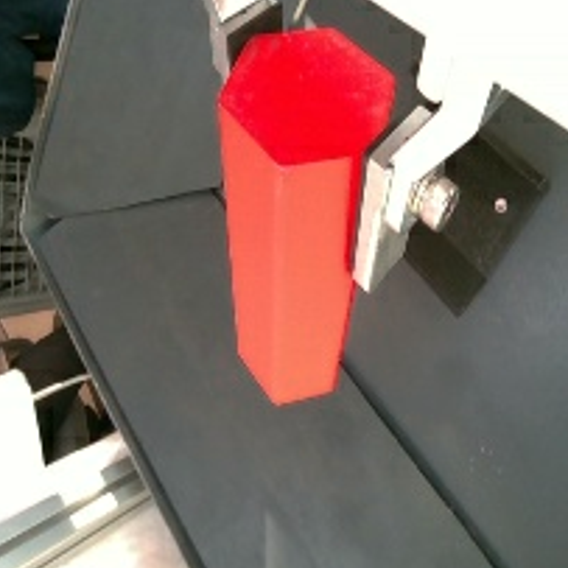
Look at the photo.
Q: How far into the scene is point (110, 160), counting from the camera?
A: Roughly 20.8 inches
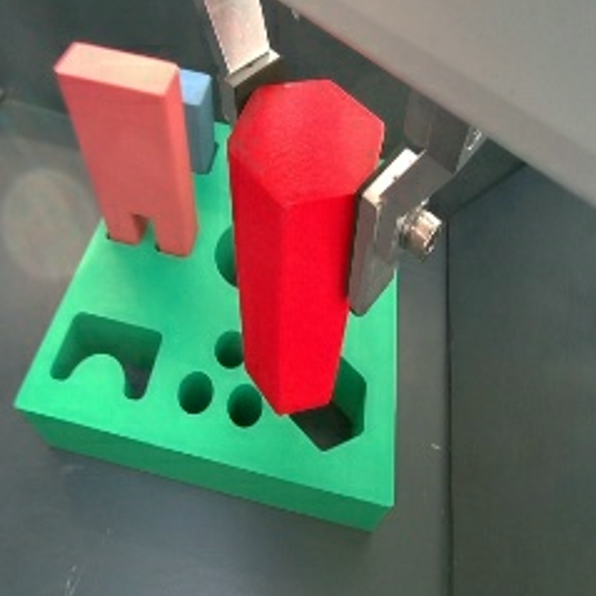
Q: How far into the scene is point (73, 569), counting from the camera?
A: Roughly 9.2 inches
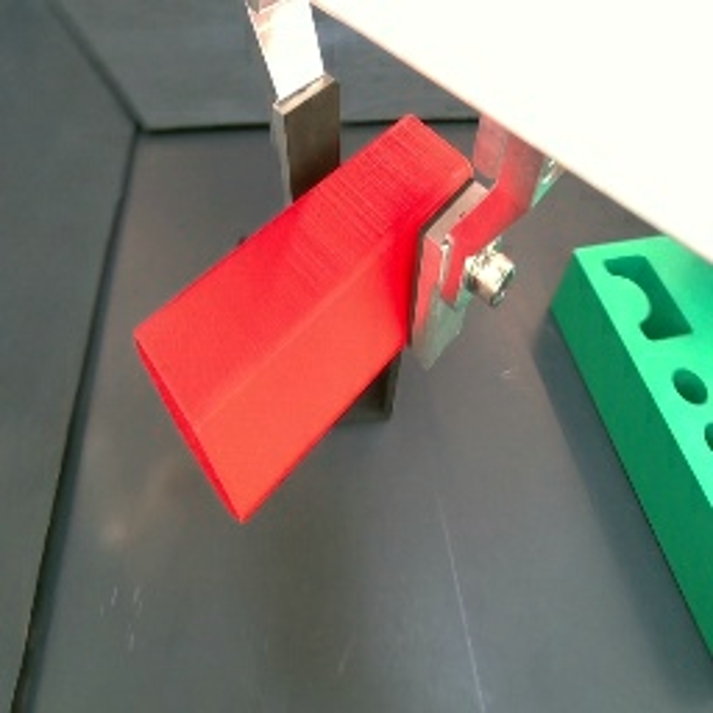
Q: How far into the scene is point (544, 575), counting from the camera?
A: Roughly 10.7 inches
